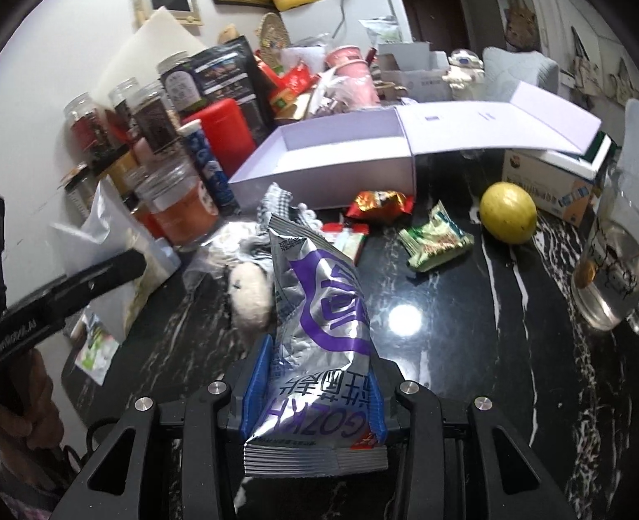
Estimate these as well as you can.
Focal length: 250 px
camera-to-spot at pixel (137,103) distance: 23.5 cm
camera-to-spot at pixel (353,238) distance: 24.0 cm
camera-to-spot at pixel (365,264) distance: 22.6 cm
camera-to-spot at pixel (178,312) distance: 24.4 cm
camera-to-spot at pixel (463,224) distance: 22.9 cm
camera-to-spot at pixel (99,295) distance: 10.2 cm
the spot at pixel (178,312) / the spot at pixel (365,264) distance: 20.4 cm
